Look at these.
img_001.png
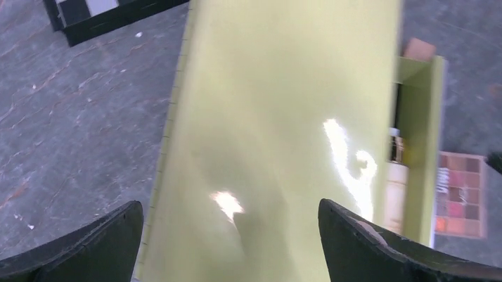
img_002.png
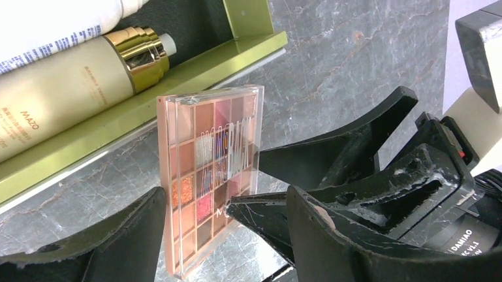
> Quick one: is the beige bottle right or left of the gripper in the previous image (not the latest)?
right
